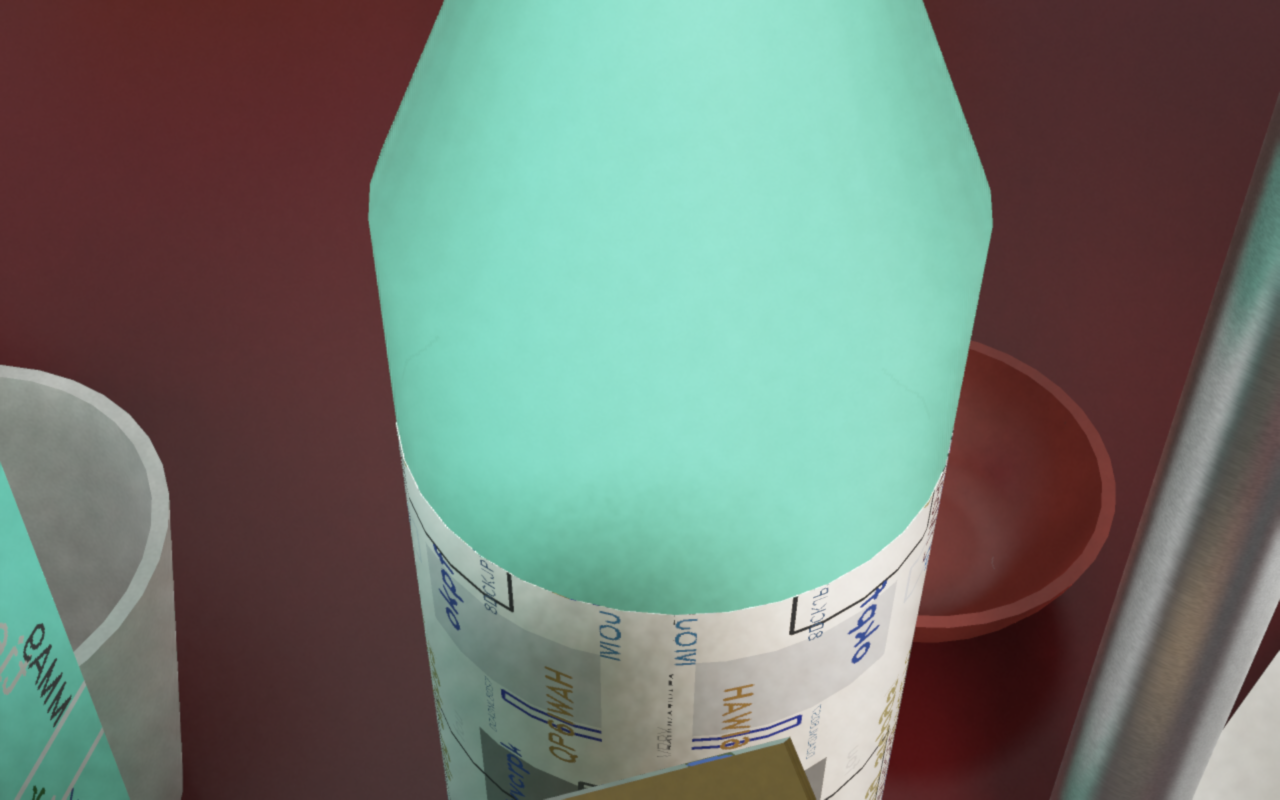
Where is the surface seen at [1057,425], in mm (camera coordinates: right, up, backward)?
(98, -6, -409)

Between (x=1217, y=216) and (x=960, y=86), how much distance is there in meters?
0.09

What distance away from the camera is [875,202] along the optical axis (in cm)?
18.6

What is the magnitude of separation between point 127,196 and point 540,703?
12.44 inches

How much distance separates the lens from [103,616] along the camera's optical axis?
366 millimetres

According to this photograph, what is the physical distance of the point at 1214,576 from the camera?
0.769ft

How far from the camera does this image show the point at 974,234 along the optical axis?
203 mm

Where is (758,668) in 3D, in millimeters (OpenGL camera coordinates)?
(15, -34, -225)

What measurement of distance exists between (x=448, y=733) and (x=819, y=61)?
135mm

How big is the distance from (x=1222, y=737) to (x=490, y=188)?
24.9 centimetres

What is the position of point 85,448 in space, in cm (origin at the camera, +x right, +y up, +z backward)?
(-10.6, -0.9, -33.6)

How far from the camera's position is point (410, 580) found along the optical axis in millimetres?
407

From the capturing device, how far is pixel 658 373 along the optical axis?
18.7 centimetres

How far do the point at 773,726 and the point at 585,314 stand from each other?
7.7cm

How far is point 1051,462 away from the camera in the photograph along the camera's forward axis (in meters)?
0.41

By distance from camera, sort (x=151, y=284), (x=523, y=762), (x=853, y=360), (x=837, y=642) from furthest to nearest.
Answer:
1. (x=151, y=284)
2. (x=523, y=762)
3. (x=837, y=642)
4. (x=853, y=360)

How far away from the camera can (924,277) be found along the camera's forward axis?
7.64 inches

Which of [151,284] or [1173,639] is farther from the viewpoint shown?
[151,284]

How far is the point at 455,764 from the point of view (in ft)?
0.90

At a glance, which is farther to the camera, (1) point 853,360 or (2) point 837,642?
(2) point 837,642

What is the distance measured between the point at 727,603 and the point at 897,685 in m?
0.06

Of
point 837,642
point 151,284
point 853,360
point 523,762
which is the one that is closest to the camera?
point 853,360
